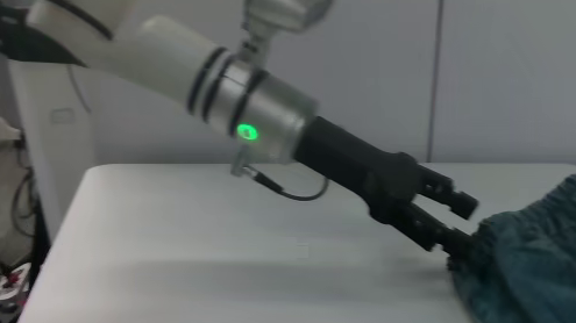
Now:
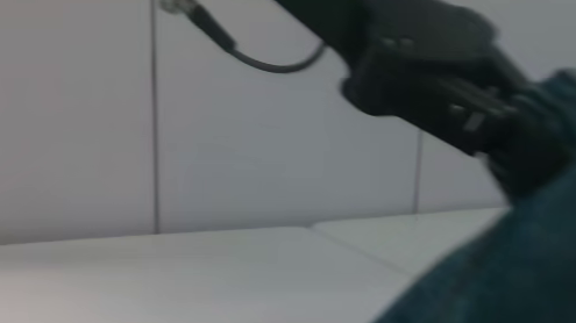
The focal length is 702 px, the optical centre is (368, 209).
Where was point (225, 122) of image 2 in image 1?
[505, 51]
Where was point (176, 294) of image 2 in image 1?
hidden
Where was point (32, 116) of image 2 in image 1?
[327, 45]
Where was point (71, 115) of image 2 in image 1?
[361, 44]
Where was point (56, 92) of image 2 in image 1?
[349, 21]
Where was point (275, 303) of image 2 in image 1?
hidden
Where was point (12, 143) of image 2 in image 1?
[309, 70]
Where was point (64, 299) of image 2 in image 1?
[350, 223]
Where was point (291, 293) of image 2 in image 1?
hidden
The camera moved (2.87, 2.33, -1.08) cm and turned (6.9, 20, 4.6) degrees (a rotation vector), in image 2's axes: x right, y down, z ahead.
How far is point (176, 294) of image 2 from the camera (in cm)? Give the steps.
Same point in image 1: hidden, so can't triangulate
Estimated depth ~ 66.9 cm
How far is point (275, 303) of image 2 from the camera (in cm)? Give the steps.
Same point in image 1: hidden, so can't triangulate
Estimated depth ~ 66.2 cm
